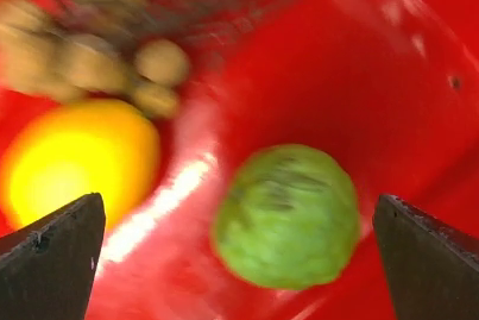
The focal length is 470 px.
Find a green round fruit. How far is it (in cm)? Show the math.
Position in the image: (288, 219)
Endpoints: (260, 285), (324, 152)
Size in pixels = √((324 − 260)² + (285 − 152)²) = 148 px
Physical size ≈ 7.0 cm
Depth = focal length × physical size ÷ size in pixels = 470 × 7.0 ÷ 148 = 22.2 cm
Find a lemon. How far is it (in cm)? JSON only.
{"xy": [89, 146], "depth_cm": 23.0}
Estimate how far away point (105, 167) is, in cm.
23.0
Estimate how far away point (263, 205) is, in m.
0.21
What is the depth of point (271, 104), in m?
0.27
